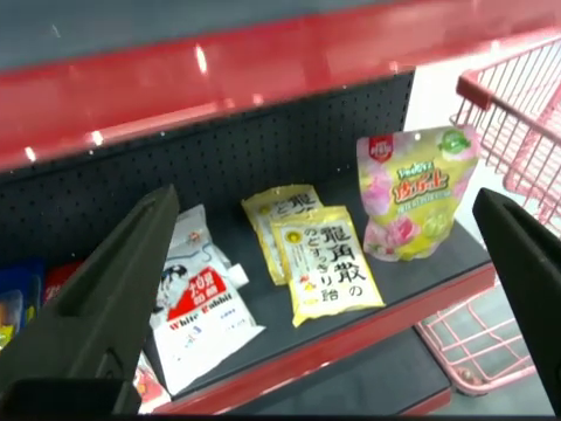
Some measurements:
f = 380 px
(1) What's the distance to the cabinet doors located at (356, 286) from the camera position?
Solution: Not in this picture.
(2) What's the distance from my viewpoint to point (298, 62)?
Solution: About 22.0 cm.
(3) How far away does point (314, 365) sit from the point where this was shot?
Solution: About 52.8 cm.
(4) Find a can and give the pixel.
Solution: Not in view.
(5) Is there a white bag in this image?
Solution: Yes.
